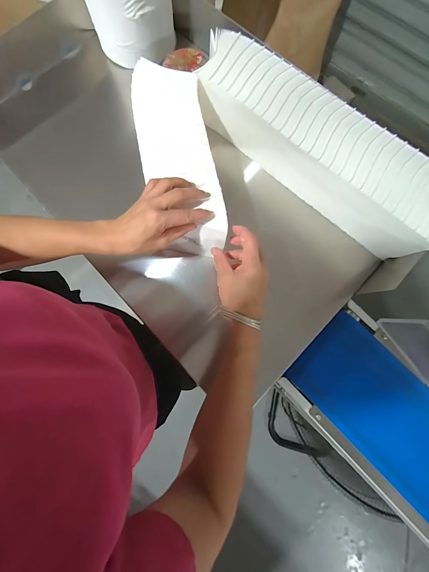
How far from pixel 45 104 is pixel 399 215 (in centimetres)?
79.1

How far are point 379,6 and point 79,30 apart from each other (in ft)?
4.865

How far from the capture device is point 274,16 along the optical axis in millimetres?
1128

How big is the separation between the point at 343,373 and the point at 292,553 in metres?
1.232

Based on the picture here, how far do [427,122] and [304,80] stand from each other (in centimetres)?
159.6

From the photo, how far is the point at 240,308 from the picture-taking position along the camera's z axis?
36.5cm

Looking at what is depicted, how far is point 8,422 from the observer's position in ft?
0.566

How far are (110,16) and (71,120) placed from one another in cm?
27.2

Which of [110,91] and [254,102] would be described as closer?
[254,102]

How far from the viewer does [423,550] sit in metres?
1.282

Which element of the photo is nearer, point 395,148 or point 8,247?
point 8,247

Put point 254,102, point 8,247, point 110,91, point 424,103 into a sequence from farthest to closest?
point 424,103, point 110,91, point 254,102, point 8,247

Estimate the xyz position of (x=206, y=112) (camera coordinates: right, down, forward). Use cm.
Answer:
(-1.7, -34.7, 47.0)

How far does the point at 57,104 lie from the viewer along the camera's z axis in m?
0.569

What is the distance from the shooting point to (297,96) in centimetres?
40.1

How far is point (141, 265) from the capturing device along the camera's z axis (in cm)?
83.0

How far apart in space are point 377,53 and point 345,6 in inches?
11.62

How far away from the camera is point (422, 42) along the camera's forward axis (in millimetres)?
1188

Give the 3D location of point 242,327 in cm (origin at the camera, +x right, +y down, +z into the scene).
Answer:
(3.5, 4.8, 35.9)

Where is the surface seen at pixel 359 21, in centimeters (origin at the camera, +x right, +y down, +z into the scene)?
(74.6, -137.0, 121.4)

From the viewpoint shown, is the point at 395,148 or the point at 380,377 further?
the point at 380,377

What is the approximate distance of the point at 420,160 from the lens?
40.0cm

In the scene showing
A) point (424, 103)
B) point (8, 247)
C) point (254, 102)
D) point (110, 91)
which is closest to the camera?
point (8, 247)
